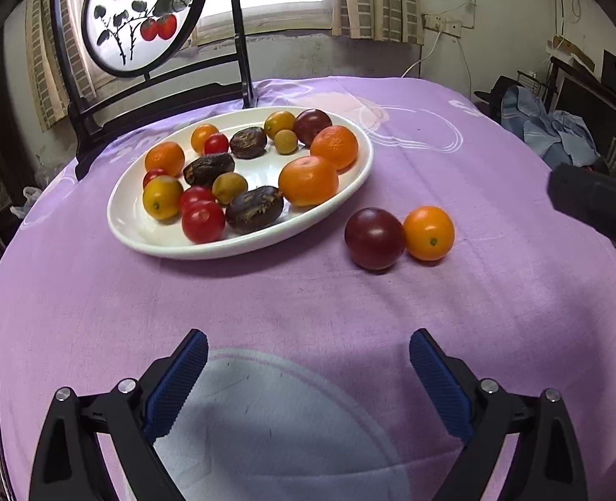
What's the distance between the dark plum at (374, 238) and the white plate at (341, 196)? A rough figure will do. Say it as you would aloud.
Thirty-five millimetres.
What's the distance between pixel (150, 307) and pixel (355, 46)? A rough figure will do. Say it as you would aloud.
One thousand ninety-one millimetres.
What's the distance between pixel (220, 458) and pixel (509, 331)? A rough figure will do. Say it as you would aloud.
One hundred eighty-seven millimetres.
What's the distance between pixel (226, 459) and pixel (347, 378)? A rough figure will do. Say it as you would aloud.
Seventy-eight millimetres.
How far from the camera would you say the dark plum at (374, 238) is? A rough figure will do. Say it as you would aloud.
One hundred forty-five millimetres.
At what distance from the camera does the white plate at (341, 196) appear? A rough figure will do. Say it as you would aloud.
One hundred fifty-nine millimetres.
